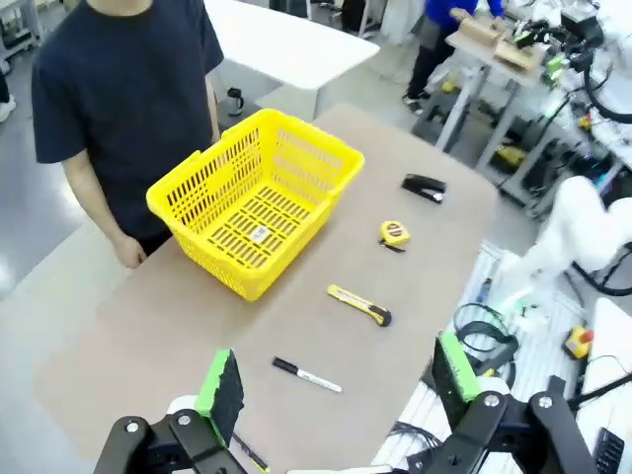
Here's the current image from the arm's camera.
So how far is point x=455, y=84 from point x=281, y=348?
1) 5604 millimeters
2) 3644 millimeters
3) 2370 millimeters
3)
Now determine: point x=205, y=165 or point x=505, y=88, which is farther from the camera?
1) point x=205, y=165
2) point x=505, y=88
2)
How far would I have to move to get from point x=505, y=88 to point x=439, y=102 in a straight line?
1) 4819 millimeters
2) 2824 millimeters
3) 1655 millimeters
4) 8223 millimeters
3)
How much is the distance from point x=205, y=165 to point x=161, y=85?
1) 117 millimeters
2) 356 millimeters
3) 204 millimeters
3)
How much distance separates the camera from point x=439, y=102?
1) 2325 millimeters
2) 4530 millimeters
1)
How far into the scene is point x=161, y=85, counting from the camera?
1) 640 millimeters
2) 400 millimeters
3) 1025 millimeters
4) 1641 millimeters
1)
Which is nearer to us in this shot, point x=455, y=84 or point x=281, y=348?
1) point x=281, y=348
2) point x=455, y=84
1)
